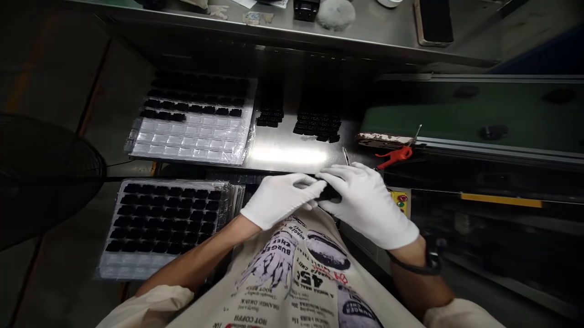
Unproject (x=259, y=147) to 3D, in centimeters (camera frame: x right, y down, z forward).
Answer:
(-14.6, -11.0, 67.9)

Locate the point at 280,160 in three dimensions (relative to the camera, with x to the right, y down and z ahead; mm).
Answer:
(-43, -28, 681)

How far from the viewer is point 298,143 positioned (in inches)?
27.36

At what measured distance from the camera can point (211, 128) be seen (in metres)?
0.625

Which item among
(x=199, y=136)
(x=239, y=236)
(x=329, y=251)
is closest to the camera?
(x=239, y=236)

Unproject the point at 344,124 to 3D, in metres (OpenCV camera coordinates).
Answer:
(0.265, -0.263, 0.696)

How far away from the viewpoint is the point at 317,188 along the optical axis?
0.761ft

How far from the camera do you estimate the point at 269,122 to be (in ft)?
2.159

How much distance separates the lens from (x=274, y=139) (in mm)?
688

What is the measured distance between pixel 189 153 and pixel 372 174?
688mm

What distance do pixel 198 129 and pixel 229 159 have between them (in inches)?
8.98

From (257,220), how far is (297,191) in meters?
0.076

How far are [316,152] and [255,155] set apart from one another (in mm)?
296

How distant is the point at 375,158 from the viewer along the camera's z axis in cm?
71.1

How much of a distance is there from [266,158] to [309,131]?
26.5cm

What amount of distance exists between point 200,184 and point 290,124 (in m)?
0.582

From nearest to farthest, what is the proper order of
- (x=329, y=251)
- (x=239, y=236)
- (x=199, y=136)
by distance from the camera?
(x=239, y=236) < (x=329, y=251) < (x=199, y=136)

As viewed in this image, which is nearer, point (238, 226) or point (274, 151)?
point (238, 226)

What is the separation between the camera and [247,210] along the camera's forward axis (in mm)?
209

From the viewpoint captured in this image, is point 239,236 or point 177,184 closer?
point 239,236

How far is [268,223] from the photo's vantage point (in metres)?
0.200

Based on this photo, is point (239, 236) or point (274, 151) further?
point (274, 151)

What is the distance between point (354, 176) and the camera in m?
0.221
